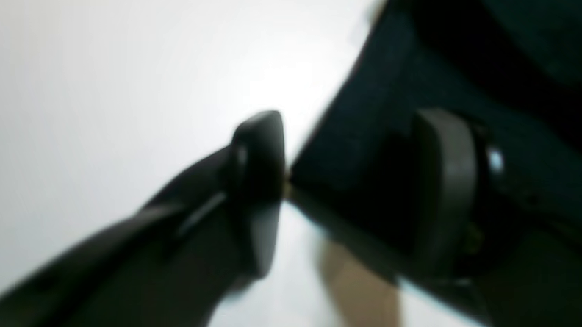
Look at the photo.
> How far is it from the spot at pixel (32, 254) over to the spot at pixel (147, 13) in cm? No need to be exact. Say it as you would aloud.
seven centimetres
> What is the Euclidean distance between the spot at pixel (418, 290) and the spot at pixel (446, 311) in cm? No need to be exact. Say it as you would aloud.
one centimetre
> Depth-wise, the spot at pixel (32, 254) or the spot at pixel (343, 31): which comes first?
the spot at pixel (32, 254)
> How far away does the spot at pixel (147, 13) sit from the point where this was shot in cm? No need to be exact. Say it as you would aloud.
twelve centimetres
> Range to the spot at pixel (418, 290) in cm? No need to be exact. Say it as you would aloud.
twelve centimetres
> Along the viewing direction, how far away is the spot at pixel (216, 52) in cm? No need to be exact. Say it as you would aloud.
twelve centimetres
> Compute the norm of the vector from the spot at pixel (367, 19) to the spot at pixel (216, 52). In cm, please. No need to be exact. Say it as you would aloud.
five centimetres
